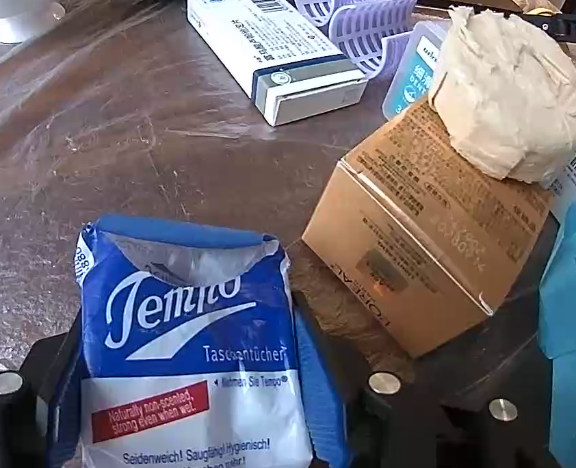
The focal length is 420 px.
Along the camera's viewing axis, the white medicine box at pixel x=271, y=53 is 177mm out.
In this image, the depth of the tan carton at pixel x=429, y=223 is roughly 105mm.
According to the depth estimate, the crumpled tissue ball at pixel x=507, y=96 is 102mm from the camera.
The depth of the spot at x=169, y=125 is 167mm.
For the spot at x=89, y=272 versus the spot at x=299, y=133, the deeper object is the spot at x=299, y=133.
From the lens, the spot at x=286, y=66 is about 174mm away.
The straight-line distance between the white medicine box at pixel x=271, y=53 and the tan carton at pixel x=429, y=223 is 114mm.
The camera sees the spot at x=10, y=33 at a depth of 176mm.
